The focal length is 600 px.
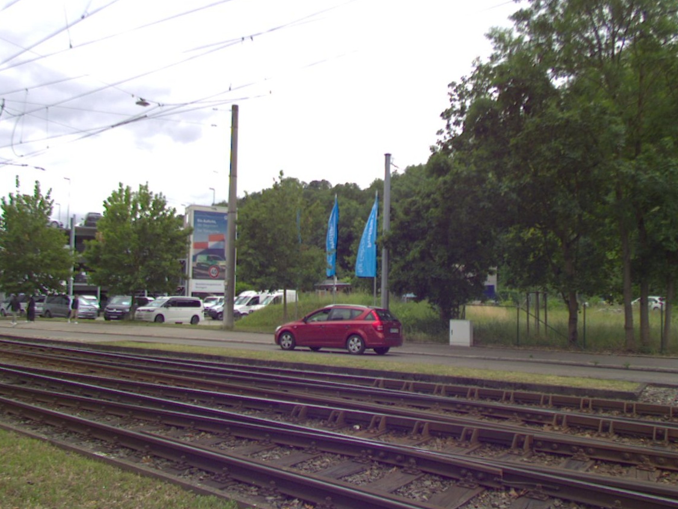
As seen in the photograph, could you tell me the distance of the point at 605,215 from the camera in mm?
21370

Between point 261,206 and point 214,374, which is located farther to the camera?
point 261,206

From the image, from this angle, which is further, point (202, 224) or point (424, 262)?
point (202, 224)

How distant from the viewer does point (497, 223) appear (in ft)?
65.4

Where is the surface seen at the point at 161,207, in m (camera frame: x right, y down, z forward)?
(-10.71, -2.77, 36.12)

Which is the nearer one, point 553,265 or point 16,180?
point 553,265

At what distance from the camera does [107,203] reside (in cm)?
3691

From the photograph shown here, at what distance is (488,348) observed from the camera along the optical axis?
21.8 m

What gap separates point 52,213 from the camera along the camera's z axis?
44.3 meters

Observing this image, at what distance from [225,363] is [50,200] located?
3559cm

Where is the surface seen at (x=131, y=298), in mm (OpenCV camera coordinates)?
(-12699, 2588, 36411)

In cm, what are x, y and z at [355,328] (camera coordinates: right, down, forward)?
(50, 217, 1811)

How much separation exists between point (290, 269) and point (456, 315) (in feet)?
30.7

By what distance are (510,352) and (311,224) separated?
12.3 metres

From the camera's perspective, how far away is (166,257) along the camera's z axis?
35.0m

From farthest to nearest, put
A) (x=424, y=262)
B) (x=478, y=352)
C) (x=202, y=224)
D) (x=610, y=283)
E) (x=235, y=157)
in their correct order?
(x=202, y=224) → (x=235, y=157) → (x=424, y=262) → (x=610, y=283) → (x=478, y=352)

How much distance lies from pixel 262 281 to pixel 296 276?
63.4 inches

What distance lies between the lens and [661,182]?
17395 mm

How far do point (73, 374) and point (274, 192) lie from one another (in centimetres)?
1823

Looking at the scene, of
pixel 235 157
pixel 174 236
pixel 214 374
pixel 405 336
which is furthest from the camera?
pixel 174 236

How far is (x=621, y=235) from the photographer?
72.5ft

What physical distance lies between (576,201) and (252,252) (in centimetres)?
1538

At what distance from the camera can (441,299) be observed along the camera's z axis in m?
25.0
